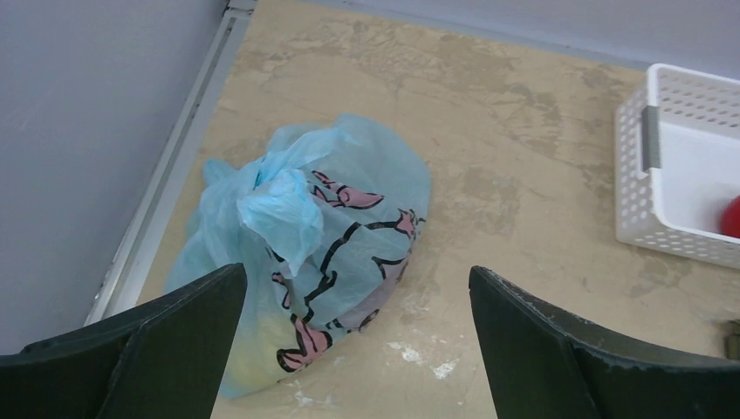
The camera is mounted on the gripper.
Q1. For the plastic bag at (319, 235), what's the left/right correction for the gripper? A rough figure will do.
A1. left 3 cm

